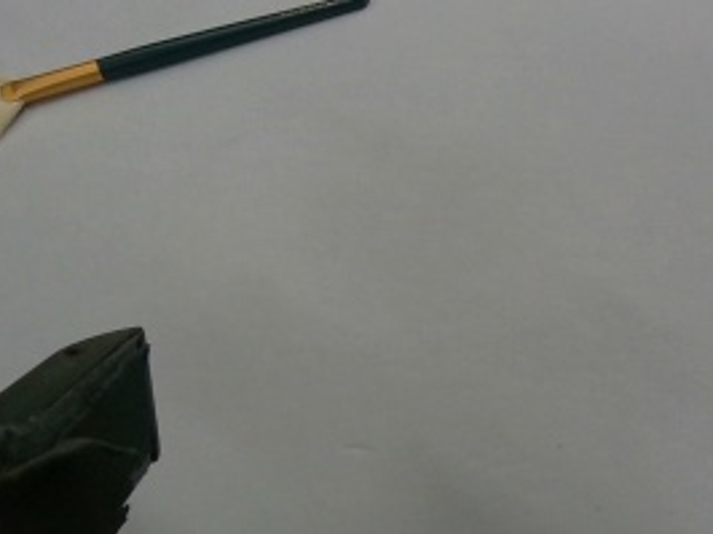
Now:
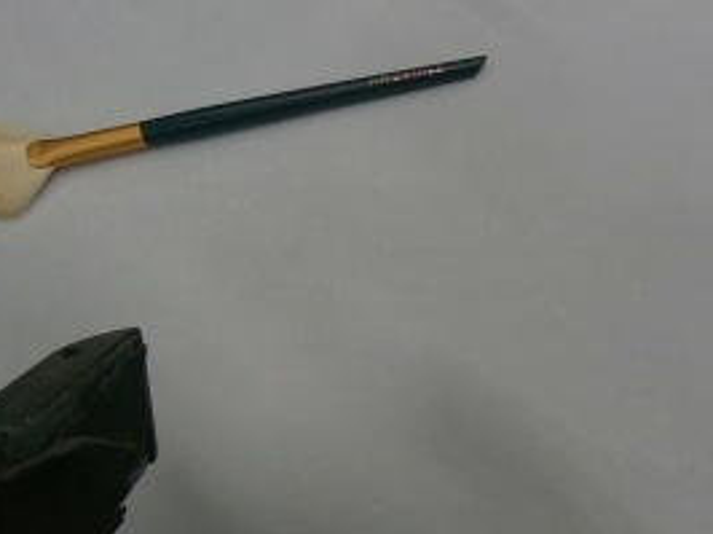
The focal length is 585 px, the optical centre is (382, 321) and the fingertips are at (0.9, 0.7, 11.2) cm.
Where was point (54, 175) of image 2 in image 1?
[24, 109]
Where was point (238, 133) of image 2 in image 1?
[179, 65]
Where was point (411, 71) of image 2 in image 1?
[312, 5]
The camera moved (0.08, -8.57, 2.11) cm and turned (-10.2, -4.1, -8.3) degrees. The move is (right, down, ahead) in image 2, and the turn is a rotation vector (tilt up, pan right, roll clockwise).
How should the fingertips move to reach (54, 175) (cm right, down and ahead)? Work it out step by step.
Same point in image 1: (24, 109)
Lens distortion: small
Without the rotation = (24, 109) rotated by (10.2, 4.1, 8.3) degrees = (93, -58)
Disparity in y = -58 − 175 = -233 px
Pixels from centre = -58 − 321 = -379 px
Depth = (focal length × move down − pixels from centre × move ahead) / disparity = (585 × (-8.57) − (-379) × 2.11) / (-233) = (-5013.45 − (-799.69)) / (-233) = -4213.76 / (-233) = 18.1 cm
Right of the camera = (x − centre x) × depth / focal length = (54 − 382) × 18.1 / 585 = -10.1 cm
Down from the camera = (y − centre y) × depth / focal length = (175 − 321) × 18.1 / 585 = -4.5 cm
From the fingertips = (right, down, depth) − fingertips = (-10.1, -4.5, 18.1) − (0.9, 0.7, 11.2) = (-11.0, -5.2, 6.9) cm
Between the fingers? no
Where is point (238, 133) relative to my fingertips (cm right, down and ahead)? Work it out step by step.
Same point in image 1: (179, 65)
Lens distortion: small
Without the rotation = (179, 65) rotated by (10.2, 4.1, 8.3) degrees = (256, -91)
Disparity in y = -91 − 133 = -224 px
Pixels from centre = -91 − 321 = -412 px
Depth = (focal length × move down − pixels from centre × move ahead) / disparity = (585 × (-8.57) − (-412) × 2.11) / (-224) = (-5013.45 − (-869.32)) / (-224) = -4144.13 / (-224) = 18.5 cm
Right of the camera = (x − centre x) × depth / focal length = (238 − 382) × 18.5 / 585 = -4.6 cm
Down from the camera = (y − centre y) × depth / focal length = (133 − 321) × 18.5 / 585 = -5.9 cm
From the fingertips = (right, down, depth) − fingertips = (-4.6, -5.9, 18.5) − (0.9, 0.7, 11.2) = (-5.5, -6.6, 7.3) cm
Between the fingers? no
